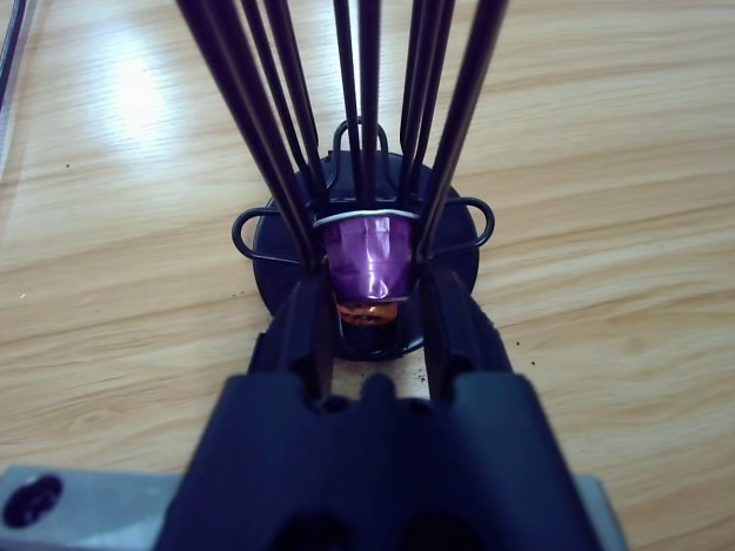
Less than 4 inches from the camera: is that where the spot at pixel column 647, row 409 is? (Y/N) N
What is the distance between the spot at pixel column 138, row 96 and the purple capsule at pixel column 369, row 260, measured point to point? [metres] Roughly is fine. approximately 0.20 metres
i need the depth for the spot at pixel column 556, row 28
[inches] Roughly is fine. approximately 9 inches
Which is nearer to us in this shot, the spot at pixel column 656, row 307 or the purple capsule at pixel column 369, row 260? the purple capsule at pixel column 369, row 260
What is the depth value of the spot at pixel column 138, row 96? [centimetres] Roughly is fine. approximately 21 centimetres
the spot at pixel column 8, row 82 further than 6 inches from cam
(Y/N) Y
